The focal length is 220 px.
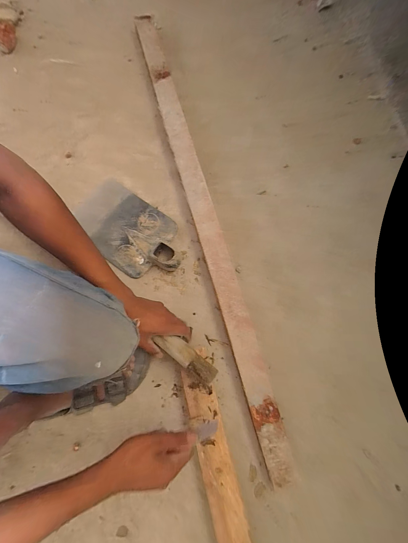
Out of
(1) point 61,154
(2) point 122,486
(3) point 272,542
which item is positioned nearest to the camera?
(2) point 122,486

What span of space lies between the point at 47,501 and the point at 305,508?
17.82 inches

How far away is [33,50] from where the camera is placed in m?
0.67

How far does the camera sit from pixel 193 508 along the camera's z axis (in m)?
0.43

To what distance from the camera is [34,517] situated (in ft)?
0.79

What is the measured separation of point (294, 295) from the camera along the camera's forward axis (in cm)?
52.0

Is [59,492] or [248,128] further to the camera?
[248,128]

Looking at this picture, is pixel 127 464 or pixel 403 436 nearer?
pixel 127 464

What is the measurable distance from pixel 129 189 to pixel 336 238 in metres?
0.54

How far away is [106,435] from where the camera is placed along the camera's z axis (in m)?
0.45

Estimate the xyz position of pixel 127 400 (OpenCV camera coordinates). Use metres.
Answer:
(-0.161, 0.271, 0.464)

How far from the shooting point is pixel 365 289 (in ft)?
1.71

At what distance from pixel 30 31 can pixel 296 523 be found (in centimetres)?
143.2

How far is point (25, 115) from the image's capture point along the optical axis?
615 millimetres

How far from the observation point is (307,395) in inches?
18.96

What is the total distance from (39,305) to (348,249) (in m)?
0.62

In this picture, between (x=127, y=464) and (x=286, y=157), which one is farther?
(x=286, y=157)

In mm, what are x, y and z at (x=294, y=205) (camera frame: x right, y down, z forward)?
(235, -171, 571)

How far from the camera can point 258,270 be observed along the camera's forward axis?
0.54 metres

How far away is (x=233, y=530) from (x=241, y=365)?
0.27 m

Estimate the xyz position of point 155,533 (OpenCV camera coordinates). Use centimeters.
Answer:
(-9.2, 49.6, 41.6)

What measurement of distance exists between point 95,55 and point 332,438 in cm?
121.1

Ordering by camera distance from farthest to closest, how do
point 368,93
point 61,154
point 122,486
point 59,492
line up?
point 368,93 > point 61,154 > point 122,486 > point 59,492
